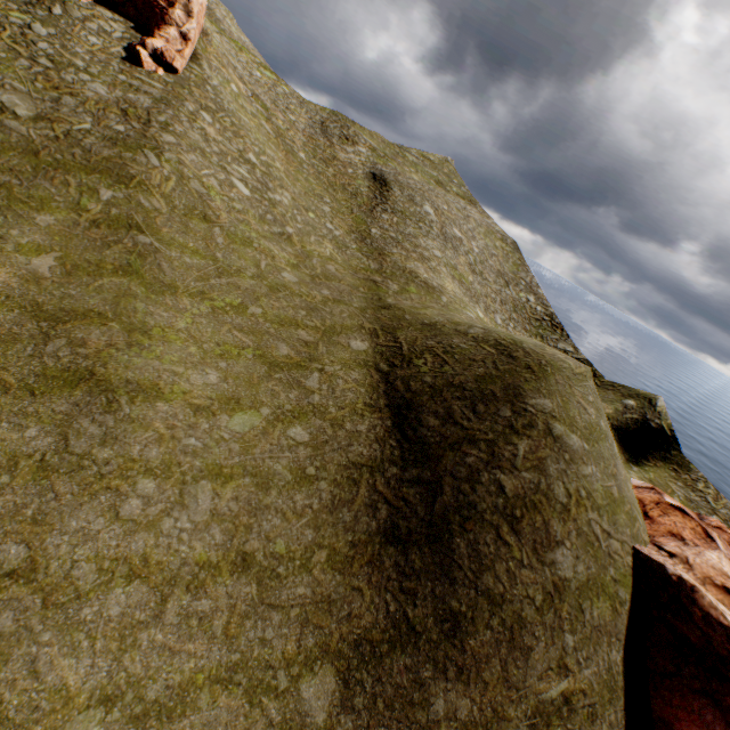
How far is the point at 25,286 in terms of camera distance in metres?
14.8

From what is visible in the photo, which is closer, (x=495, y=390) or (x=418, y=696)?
(x=418, y=696)

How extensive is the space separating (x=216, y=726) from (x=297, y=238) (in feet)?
86.9

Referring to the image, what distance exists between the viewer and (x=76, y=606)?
10578mm

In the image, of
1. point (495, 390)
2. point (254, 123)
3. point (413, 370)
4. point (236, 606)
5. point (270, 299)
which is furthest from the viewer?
point (254, 123)

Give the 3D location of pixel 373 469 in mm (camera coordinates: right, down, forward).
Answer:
(384, 4682, 16375)

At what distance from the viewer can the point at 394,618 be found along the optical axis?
13.5 metres

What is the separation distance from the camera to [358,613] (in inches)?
529

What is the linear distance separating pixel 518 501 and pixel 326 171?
124 ft

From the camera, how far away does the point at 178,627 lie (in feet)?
37.7

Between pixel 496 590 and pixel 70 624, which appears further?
pixel 496 590

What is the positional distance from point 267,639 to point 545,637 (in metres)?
10.7

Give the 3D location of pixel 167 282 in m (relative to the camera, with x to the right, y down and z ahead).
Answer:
(-9.89, -4.13, 18.25)

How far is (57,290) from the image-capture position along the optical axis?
1538 cm

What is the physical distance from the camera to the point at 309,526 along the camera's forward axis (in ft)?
48.2

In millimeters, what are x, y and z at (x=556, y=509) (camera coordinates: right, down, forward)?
(8490, 6411, 16219)

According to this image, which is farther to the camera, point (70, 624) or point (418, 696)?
point (418, 696)

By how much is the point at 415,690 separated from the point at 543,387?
14.2 meters

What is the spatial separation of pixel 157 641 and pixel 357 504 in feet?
25.6

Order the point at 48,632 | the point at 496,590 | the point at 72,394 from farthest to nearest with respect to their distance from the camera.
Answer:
1. the point at 496,590
2. the point at 72,394
3. the point at 48,632

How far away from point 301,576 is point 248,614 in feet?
6.89

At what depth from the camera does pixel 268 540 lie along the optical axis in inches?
547

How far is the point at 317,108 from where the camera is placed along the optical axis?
51562 millimetres
